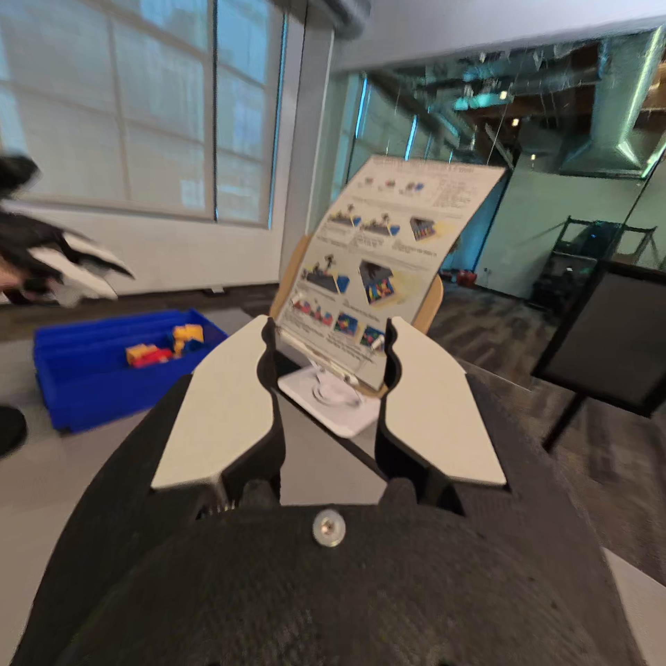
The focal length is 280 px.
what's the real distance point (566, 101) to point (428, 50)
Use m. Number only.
2.512

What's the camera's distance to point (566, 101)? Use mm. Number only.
3525

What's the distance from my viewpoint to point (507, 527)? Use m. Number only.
0.054

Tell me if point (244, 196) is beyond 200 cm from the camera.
yes

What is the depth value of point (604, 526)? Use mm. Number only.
1304

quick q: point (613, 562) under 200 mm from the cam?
no

